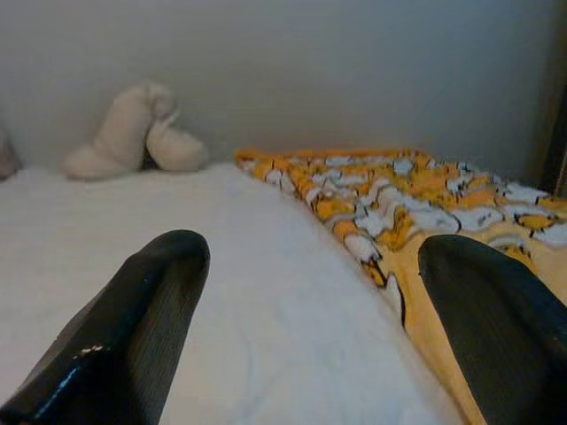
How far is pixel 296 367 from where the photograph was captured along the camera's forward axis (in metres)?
0.408

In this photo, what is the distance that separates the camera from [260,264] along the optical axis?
63.4cm

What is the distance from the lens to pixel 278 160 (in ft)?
4.002

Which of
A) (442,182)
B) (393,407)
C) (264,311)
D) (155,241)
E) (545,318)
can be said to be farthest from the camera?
(442,182)

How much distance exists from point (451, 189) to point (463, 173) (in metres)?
0.153

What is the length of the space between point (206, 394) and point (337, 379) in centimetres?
14.0

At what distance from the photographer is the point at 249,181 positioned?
114.8 cm

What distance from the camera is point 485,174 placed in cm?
105.4

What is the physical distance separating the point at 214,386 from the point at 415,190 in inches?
30.58

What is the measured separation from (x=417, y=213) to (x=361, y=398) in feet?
1.705

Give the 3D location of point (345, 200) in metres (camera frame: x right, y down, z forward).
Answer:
(0.132, -0.035, 0.842)

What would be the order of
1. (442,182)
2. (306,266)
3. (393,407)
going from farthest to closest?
(442,182)
(306,266)
(393,407)

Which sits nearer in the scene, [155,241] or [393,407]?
[155,241]

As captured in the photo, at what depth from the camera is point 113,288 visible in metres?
0.070

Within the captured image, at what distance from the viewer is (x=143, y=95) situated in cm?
120.7

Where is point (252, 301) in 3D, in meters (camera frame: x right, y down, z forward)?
(-0.053, 0.125, 0.528)

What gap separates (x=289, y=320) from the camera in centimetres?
48.4

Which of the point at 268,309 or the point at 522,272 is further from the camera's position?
the point at 268,309

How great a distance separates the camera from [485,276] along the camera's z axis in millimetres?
75

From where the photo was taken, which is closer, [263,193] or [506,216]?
[506,216]

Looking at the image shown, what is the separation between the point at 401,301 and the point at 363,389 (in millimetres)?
132

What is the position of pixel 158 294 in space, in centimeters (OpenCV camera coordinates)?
(-2.6, 1.5, 7.1)

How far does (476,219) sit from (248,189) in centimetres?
60.2
